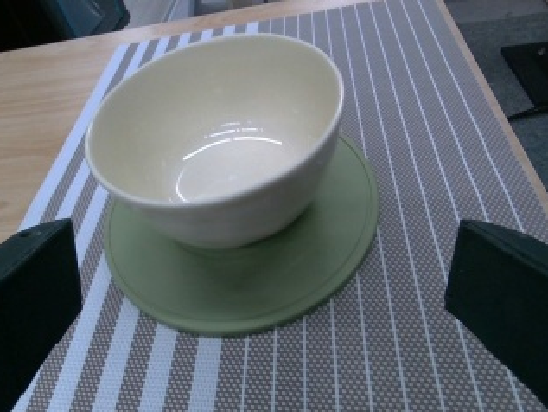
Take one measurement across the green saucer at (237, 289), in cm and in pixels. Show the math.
True size ≈ 14.1 cm
Edge pixels: (118, 285), (376, 215)
Size in pixels = √((376 − 118)² + (285 − 215)²) = 267 px
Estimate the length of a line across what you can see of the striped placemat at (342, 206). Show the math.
True size ≈ 30.2 cm
Edge pixels: (31, 206), (540, 206)
Size in pixels = 540 − 31 = 509 px
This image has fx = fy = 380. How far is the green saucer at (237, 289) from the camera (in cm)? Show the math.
Distance from the camera = focal length × true size / size in pixels = 380 × 14.1 / 267 = 20.1 cm
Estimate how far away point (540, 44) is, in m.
1.214
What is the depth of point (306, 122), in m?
0.204
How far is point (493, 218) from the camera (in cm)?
18.4
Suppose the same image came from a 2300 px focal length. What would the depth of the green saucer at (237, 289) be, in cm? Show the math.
Distance from the camera = focal length × true size / size in pixels = 2300 × 14.1 / 267 = 121.5 cm
